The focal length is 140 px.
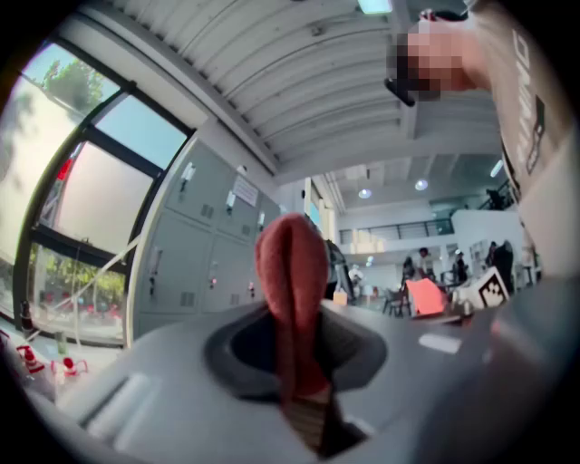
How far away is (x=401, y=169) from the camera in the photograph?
4.29 m

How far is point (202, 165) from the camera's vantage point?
24.73 inches

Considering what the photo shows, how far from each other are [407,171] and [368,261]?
426.8 cm

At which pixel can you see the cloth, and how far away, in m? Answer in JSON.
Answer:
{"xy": [292, 273], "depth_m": 0.089}

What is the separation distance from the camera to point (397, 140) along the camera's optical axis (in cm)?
119.5

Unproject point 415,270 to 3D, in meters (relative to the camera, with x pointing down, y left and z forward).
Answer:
(0.785, -2.507, 2.145)

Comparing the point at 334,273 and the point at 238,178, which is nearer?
the point at 238,178

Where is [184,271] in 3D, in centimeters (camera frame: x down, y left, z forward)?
(18.0, 48.5, 51.3)

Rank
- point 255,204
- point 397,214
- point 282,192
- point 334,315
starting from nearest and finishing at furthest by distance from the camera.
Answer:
point 334,315, point 255,204, point 282,192, point 397,214

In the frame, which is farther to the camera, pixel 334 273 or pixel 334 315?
pixel 334 273

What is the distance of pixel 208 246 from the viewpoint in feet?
2.11

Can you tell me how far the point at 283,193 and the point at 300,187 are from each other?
0.90 metres

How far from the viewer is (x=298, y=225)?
96 millimetres

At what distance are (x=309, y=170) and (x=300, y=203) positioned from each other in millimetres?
1184

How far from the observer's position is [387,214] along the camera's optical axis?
5637 mm

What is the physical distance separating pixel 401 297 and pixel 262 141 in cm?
345.4

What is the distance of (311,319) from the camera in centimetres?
8.3

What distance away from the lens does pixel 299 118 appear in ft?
4.45
